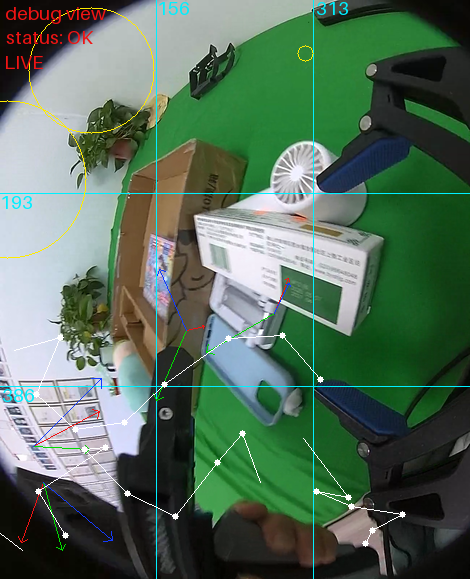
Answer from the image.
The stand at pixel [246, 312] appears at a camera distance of 205 mm.
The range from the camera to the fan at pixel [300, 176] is 123 mm.
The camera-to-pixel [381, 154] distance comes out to 63 mm.
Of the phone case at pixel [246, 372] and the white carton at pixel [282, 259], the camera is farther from the phone case.
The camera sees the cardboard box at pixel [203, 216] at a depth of 189 mm.
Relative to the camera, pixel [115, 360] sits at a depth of 349 mm.
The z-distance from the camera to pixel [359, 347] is 149 mm.
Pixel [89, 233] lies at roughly 864 mm from the camera.
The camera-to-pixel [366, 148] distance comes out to 62 mm.
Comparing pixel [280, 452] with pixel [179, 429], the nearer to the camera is pixel [179, 429].
